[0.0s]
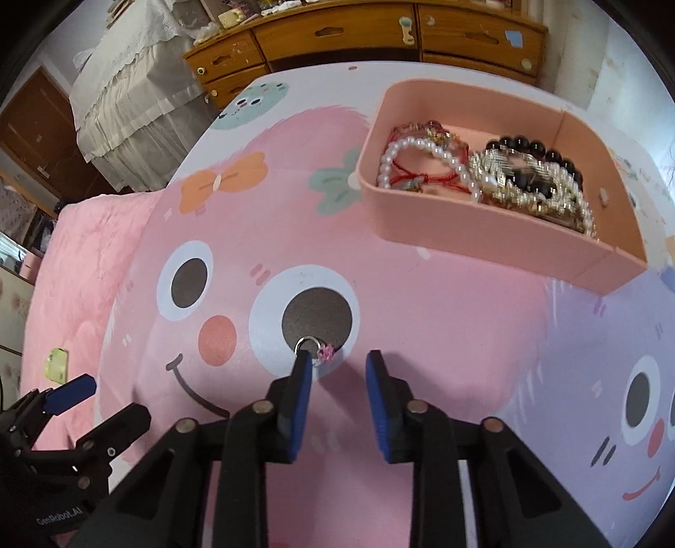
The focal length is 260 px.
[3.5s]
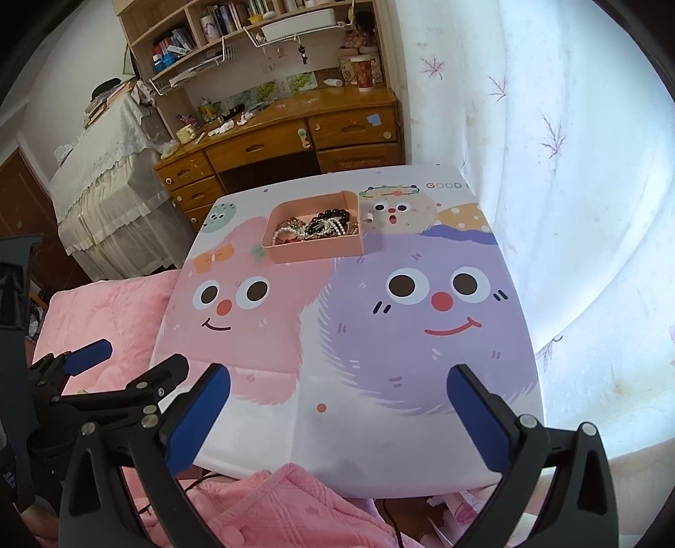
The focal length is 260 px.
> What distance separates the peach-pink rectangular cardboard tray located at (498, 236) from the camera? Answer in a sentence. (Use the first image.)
It's roughly 10.7 centimeters from the lens.
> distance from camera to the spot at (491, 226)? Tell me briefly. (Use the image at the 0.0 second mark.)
About 10.3 centimeters.
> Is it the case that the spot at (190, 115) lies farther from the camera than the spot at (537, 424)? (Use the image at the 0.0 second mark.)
Yes.
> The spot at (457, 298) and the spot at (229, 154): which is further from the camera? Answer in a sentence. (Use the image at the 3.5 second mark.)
The spot at (229, 154) is further.
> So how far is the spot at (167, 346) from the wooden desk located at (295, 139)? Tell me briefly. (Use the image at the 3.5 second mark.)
87.7 centimeters
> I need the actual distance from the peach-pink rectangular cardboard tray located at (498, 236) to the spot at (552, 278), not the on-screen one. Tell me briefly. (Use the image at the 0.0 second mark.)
~5.7 centimeters
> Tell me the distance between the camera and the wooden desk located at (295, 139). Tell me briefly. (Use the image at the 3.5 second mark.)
Roughly 89.7 centimeters from the viewpoint.
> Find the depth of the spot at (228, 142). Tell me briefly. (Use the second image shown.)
Somewhere near 89.7 centimeters.
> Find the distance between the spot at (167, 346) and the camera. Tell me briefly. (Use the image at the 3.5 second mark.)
Roughly 41.3 centimeters.
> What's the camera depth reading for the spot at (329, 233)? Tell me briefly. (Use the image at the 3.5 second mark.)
Roughly 43.2 centimeters from the viewpoint.
